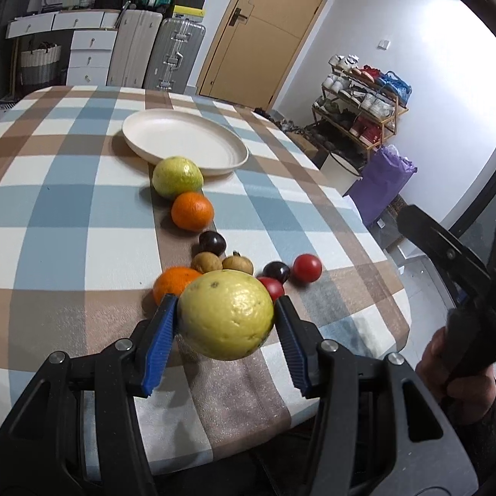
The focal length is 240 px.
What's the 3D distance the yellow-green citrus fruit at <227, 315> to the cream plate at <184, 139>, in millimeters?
331 millimeters

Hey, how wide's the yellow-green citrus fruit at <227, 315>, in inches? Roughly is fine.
2 inches

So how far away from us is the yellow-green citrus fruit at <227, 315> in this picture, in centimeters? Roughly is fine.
10 centimeters

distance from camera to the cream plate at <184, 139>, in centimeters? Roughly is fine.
35 centimeters

